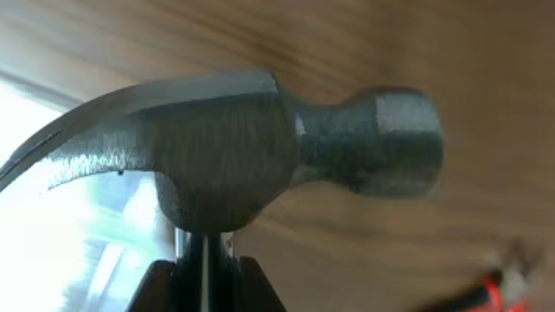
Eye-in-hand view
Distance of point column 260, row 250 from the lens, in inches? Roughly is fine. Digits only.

11

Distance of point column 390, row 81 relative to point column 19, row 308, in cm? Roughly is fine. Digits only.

23

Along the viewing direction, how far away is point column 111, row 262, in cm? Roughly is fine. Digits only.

27

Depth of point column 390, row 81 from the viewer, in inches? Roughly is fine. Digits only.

10

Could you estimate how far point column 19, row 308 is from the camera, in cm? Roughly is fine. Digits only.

27

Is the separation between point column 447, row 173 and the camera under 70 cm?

yes

